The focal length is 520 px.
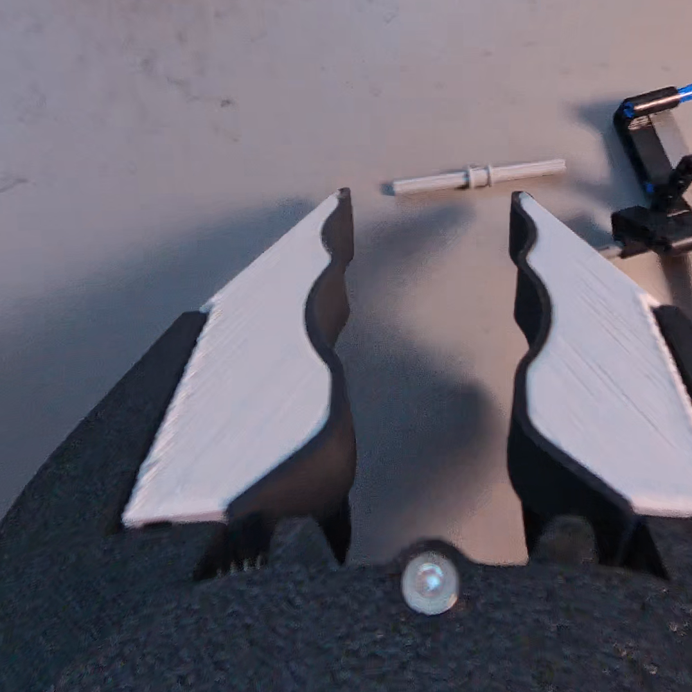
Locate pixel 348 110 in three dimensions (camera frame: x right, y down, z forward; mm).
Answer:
(1, -78, 159)

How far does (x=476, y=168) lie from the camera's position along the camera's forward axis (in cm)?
15.1

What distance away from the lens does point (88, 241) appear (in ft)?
0.553

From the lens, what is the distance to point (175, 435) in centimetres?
7.9

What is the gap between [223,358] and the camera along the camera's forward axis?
8.9cm

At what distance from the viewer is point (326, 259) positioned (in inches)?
4.17

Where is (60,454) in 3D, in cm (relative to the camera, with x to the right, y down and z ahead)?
(-3.6, 1.2, 8.0)

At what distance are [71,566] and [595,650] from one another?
5.5 centimetres

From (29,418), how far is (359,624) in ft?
0.484

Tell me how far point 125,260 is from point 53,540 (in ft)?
0.372

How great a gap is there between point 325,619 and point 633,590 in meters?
0.030

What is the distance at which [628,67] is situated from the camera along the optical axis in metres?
0.148

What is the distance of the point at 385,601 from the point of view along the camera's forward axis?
5.6 centimetres

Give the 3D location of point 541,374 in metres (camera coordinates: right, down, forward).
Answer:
(0.031, 0.004, 0.078)

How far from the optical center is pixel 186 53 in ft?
0.535

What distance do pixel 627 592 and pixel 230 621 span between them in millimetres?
38

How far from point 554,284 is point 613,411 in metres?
0.031

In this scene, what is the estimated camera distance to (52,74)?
0.167 m
